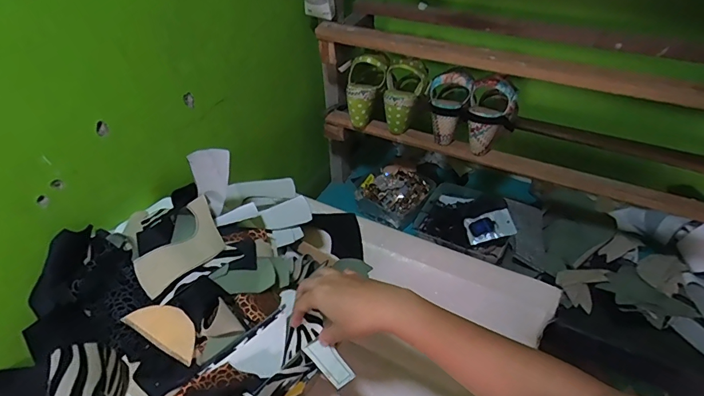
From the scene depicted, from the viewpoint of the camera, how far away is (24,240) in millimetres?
523

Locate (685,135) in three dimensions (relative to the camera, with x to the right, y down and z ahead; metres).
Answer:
(0.738, -0.137, 0.942)

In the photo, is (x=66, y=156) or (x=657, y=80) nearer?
(x=66, y=156)

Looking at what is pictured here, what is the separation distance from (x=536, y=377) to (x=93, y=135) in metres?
0.589

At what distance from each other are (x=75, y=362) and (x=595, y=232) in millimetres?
973

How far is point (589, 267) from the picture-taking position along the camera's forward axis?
919 mm

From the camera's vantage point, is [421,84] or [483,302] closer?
[483,302]

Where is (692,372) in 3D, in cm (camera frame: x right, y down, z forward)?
(59.3, 30.4, 74.0)

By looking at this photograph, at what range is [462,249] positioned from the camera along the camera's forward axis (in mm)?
898

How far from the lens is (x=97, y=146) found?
0.570m

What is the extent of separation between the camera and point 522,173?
2.664 ft

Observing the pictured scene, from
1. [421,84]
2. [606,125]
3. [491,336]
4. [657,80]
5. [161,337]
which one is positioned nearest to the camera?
[491,336]

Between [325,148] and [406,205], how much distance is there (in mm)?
261

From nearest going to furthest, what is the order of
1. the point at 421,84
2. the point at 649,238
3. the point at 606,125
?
the point at 421,84
the point at 649,238
the point at 606,125

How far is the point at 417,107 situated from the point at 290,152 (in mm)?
318

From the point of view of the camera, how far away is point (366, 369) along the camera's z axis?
63.1cm

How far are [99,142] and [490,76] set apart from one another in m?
0.642

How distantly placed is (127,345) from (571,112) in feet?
3.401

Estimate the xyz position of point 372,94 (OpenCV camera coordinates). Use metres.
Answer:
(0.041, -0.209, 0.859)

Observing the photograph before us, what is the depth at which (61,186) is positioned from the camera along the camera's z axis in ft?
1.785

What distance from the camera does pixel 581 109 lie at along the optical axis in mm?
1002

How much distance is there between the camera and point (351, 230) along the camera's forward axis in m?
0.821

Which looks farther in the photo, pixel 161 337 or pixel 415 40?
pixel 415 40
